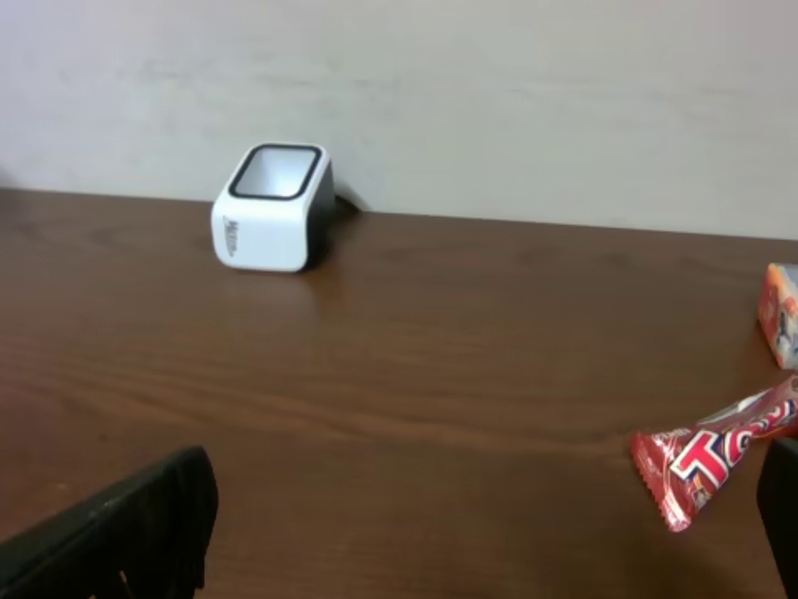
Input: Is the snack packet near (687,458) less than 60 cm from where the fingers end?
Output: yes
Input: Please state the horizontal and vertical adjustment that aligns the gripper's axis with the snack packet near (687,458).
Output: 12.0 cm to the right; 14.2 cm down
